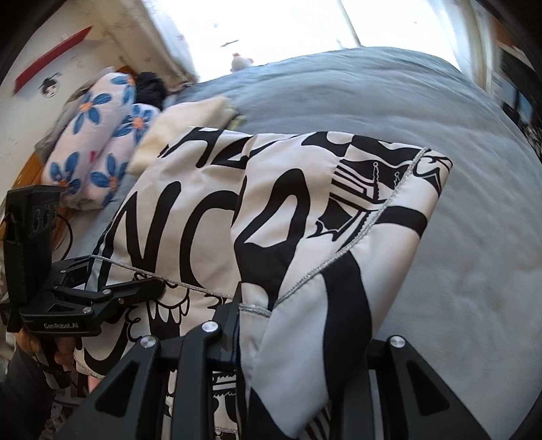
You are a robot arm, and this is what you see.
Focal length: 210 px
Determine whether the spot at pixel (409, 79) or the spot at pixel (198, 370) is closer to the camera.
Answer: The spot at pixel (198, 370).
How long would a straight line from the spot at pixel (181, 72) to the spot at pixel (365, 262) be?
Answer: About 1534 millimeters.
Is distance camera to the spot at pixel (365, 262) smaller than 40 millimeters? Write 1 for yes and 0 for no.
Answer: 0
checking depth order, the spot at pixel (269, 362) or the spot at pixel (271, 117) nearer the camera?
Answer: The spot at pixel (269, 362).
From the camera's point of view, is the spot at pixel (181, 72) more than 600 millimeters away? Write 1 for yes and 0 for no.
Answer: 1
